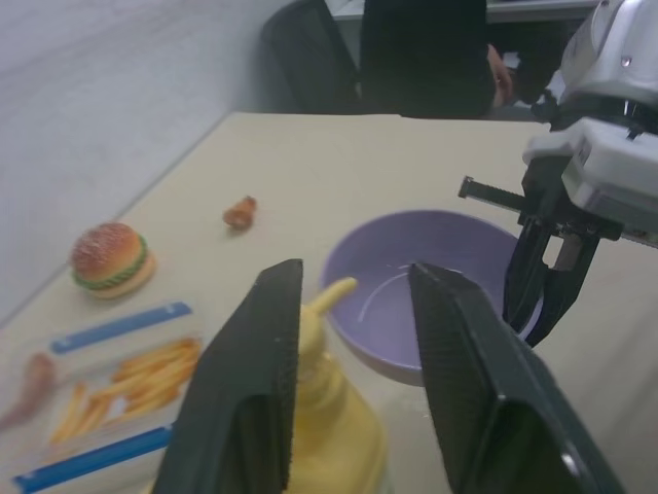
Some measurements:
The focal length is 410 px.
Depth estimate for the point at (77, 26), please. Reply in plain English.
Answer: In camera coordinates, the point at (77, 26) has a depth of 602 millimetres.
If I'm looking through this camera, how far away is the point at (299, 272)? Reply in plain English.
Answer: Seen from the camera, the point at (299, 272) lies at a depth of 90 millimetres.
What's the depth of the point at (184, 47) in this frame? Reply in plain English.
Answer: From the viewpoint of this photo, the point at (184, 47) is 790 millimetres away.
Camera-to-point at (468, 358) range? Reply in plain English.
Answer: The distance from the camera to the point at (468, 358) comes out to 63 millimetres.
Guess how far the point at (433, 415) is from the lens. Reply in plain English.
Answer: The distance from the camera to the point at (433, 415) comes out to 83 millimetres.
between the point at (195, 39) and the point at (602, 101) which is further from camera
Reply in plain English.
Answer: Checking the point at (195, 39) against the point at (602, 101), the farther from the camera turns out to be the point at (195, 39).
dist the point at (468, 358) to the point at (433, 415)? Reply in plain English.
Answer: The straight-line distance between the point at (468, 358) and the point at (433, 415) is 26 millimetres.
